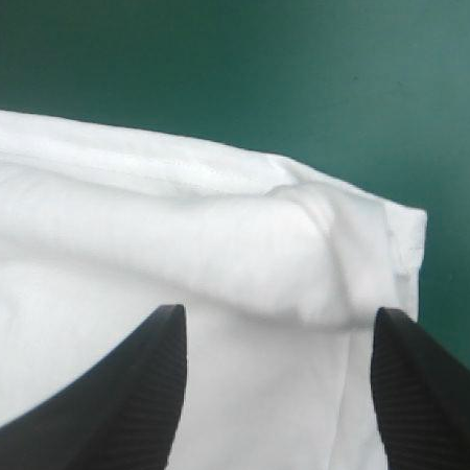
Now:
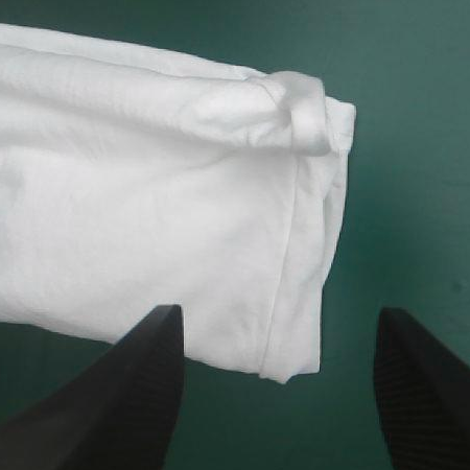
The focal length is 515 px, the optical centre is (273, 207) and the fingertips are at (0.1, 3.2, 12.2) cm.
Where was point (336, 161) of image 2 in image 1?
[404, 283]
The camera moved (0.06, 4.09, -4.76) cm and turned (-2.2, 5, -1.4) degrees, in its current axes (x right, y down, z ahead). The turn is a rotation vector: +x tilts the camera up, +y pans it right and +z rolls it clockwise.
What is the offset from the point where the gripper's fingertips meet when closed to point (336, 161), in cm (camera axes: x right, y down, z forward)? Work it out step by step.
Match in image 1: (404, 283)
Lens distortion: small
Without the rotation = (404, 283) rotated by (2.2, -5, 1.4) degrees = (355, 264)
Parallax in y = 264 - 161 = 103 px
Pixels from centre = 264 - 207 = 57 px
Depth = (focal length * move down - pixels from centre * move ahead) / parallax = (515 * 4.09 - 57 * (-4.76)) / 103 = (2106.35 - (-271.32)) / 103 = 2377.67 / 103 = 23.1 cm
Right of the camera = (x - centre x) * depth / focal length = (336 - 273) * 23.1 / 515 = 2.8 cm
Down from the camera = (y - centre y) * depth / focal length = (161 - 207) * 23.1 / 515 = -2.1 cm
From the fingertips = (right, down, depth) - fingertips = (2.8, -2.1, 23.1) - (0.1, 3.2, 12.2) = (2.7, -5.3, 10.9) cm
Would the fingertips close on that exact spot? no
